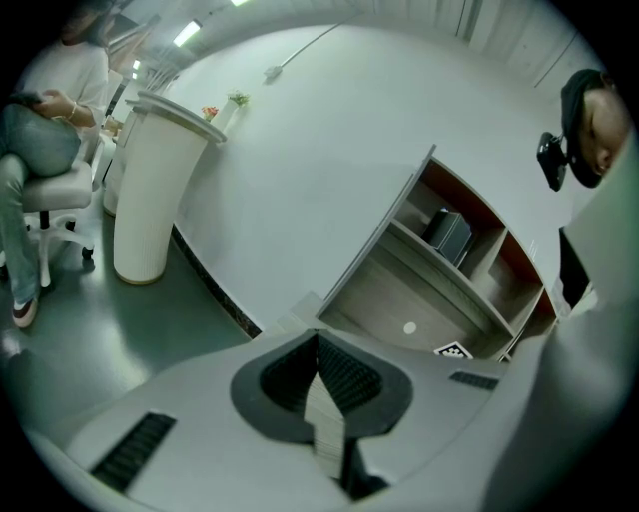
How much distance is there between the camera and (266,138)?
58.9cm

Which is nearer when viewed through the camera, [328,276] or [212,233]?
[328,276]

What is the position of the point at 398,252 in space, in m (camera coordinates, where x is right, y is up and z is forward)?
(0.255, 0.015, 0.454)

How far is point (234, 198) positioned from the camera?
0.649 metres

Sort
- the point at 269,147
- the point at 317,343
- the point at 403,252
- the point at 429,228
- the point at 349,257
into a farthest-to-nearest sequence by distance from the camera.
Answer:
the point at 269,147 > the point at 349,257 > the point at 403,252 > the point at 429,228 > the point at 317,343

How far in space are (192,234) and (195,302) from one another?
16.51 inches

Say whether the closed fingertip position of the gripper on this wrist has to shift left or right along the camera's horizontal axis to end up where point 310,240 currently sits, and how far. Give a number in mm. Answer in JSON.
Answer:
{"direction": "left", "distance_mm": 45}

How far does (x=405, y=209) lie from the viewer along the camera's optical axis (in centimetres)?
44.7

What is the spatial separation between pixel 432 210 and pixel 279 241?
1.887 ft

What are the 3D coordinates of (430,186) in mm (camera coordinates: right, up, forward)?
(366, 234, 405)

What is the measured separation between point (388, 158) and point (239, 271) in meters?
0.786

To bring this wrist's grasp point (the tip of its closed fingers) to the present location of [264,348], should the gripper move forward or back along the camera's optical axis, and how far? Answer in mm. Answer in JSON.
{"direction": "back", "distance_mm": 33}

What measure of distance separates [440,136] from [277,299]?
943 mm

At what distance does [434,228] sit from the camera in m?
0.351

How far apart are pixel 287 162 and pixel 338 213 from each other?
0.322 m

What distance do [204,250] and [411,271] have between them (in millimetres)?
997

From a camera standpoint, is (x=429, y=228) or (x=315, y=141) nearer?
(x=429, y=228)

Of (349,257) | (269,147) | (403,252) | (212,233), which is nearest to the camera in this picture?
(403,252)

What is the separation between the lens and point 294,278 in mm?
583

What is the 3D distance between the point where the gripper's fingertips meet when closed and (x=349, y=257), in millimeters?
425

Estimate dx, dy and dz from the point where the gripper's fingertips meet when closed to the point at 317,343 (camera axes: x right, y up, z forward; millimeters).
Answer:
(-10, -9, -10)

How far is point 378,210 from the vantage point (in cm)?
48.5

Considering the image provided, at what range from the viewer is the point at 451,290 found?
0.409m

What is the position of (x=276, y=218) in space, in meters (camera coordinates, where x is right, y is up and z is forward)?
(-0.179, 0.158, 0.591)

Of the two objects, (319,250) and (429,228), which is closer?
(429,228)

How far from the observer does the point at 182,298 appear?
0.578 meters

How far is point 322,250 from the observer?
1.790ft
